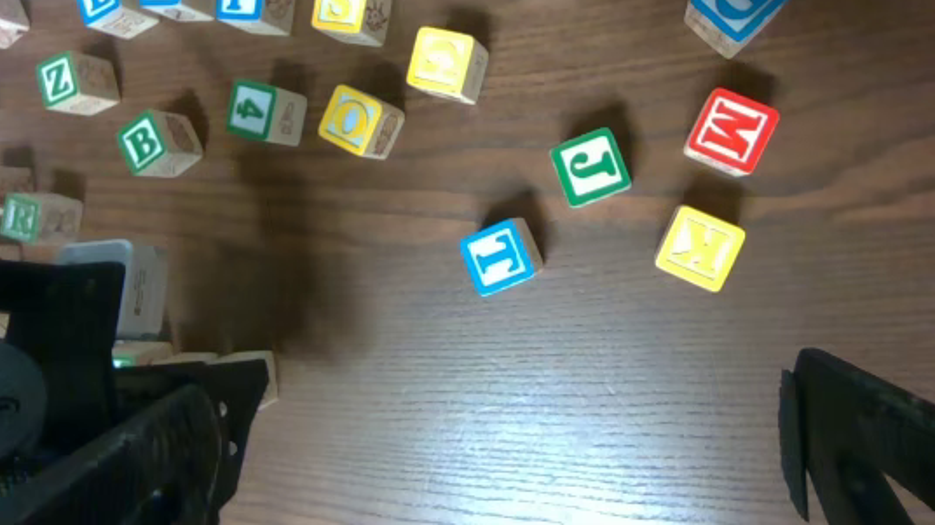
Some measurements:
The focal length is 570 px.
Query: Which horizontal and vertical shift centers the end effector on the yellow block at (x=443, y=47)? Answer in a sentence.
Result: The move is 21 mm left and 27 mm up.
